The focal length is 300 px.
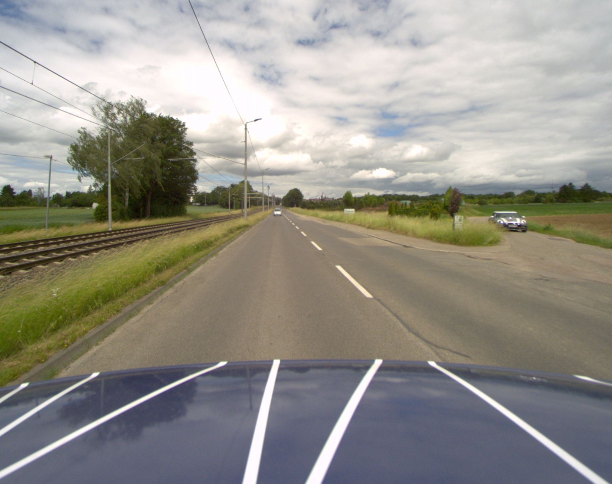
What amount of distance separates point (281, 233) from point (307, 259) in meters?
9.48

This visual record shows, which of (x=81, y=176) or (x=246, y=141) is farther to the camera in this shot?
(x=81, y=176)

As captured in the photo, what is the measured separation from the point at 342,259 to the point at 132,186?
1382 inches

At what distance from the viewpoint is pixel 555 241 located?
645 inches

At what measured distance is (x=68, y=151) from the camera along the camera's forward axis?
1353 inches

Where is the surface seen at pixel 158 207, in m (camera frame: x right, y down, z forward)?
(-24.63, -5.70, 47.40)

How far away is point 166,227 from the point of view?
2648 centimetres

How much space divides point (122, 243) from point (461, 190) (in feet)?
125

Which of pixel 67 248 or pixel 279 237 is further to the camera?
pixel 279 237

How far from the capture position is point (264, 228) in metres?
24.4

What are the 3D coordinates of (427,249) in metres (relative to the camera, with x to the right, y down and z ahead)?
(4.77, 0.22, 12.70)

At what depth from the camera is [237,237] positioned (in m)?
16.5

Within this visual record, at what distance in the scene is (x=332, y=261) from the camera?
9262 mm

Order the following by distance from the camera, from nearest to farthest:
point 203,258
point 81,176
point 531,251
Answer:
point 203,258 → point 531,251 → point 81,176

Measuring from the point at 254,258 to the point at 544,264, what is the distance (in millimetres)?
8800

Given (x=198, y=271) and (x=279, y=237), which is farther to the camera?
(x=279, y=237)

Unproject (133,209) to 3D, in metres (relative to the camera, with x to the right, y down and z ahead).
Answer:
(-26.35, -4.83, 43.24)

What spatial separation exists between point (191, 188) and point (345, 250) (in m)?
42.7

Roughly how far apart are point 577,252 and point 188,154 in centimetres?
4430

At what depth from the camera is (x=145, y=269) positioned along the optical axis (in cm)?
625

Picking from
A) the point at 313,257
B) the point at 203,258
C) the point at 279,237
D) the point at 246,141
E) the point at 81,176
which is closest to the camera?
the point at 203,258

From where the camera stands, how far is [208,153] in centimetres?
2416

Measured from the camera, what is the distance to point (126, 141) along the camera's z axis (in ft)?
110
